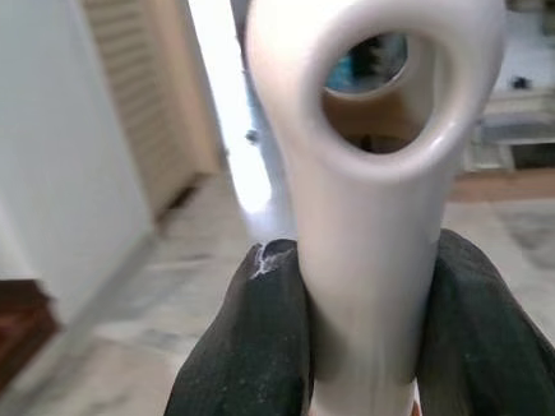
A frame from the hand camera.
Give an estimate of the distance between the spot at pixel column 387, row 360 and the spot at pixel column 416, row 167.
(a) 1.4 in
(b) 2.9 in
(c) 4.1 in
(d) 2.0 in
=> (a)
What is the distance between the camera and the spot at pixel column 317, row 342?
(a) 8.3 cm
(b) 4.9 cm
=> (a)
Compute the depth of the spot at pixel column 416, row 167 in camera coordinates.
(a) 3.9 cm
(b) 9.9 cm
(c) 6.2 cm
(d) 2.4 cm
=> (c)
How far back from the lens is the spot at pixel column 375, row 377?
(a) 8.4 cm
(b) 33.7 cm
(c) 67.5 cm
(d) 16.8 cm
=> (a)
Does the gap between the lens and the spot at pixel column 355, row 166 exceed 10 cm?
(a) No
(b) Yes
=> (a)
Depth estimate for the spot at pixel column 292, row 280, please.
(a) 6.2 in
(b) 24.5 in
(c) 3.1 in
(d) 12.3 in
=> (c)
